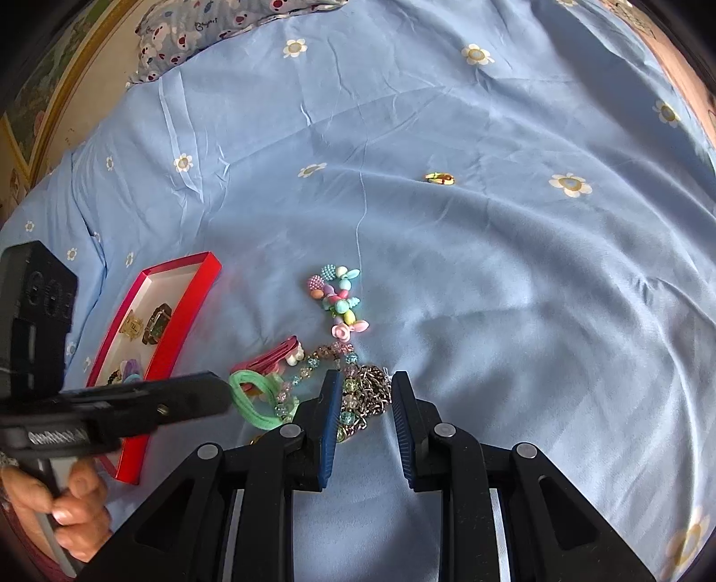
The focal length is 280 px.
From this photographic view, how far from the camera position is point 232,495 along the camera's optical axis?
60mm

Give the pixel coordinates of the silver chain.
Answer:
(369, 394)

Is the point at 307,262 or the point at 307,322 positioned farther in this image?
the point at 307,262

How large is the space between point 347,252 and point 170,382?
167 millimetres

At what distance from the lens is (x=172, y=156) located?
0.423 m

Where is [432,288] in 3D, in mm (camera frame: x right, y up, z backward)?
(45, 12, -177)

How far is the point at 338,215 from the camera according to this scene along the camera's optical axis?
260mm

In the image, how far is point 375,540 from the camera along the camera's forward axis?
0.094 m

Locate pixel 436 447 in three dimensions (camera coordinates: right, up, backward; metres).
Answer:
(0.022, -0.043, -0.073)

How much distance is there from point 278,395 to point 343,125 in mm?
402

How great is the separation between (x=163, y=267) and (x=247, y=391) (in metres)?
0.300

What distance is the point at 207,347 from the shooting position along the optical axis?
0.751ft

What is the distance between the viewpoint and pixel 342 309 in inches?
7.37

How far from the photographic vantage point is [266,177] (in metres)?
0.409

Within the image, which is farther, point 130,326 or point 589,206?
point 130,326

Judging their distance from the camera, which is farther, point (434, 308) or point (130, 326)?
point (130, 326)

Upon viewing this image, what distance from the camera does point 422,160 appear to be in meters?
0.284

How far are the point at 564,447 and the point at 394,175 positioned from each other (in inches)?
11.27
